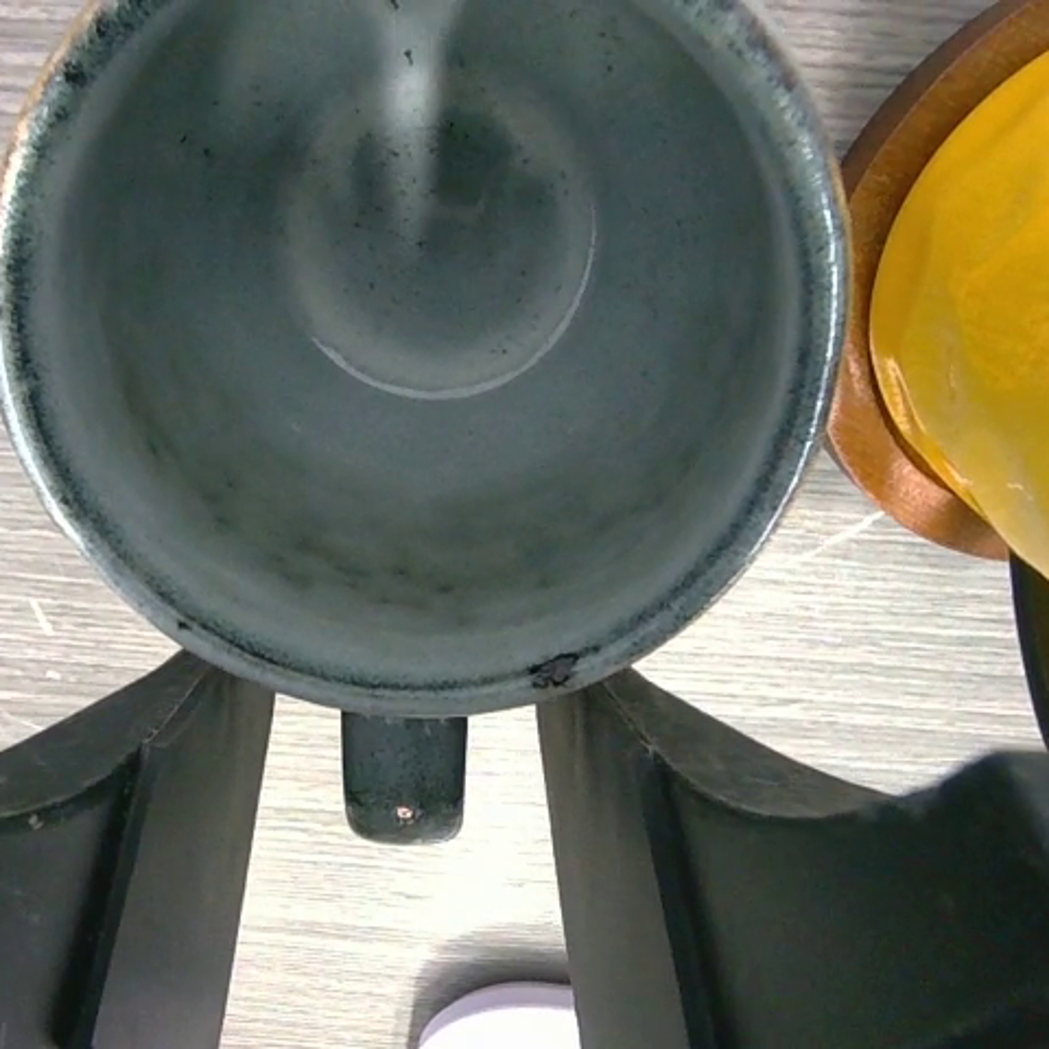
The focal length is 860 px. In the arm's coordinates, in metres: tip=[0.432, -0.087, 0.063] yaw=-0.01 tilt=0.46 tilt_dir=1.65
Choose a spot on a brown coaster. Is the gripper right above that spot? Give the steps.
Brown coaster: at (862, 449)
Going straight down, the gripper lands at: (400, 625)
Error right in the picture ≈ 0.088 m
Error up in the picture ≈ 0.024 m
Picture right, in the arm's axes = (cos(yaw), sin(yaw)) = (cos(-0.01), sin(-0.01)) = (1.000, -0.010)
Picture up, in the arm's axes = (-sin(yaw), cos(yaw)) = (0.010, 1.000)
Move = error right × picture right + error up × picture up = 0.088 × (1.000, -0.010) + 0.024 × (0.010, 1.000) = (0.088, 0.023) m
New position = tip + move = (0.432, -0.087) + (0.088, 0.023) = (0.520, -0.064) m
Length of the move = √(0.088² + 0.023²) = 0.091 m
Lined up (within 0.02 m)? 0.091 ≥ 0.02, so no
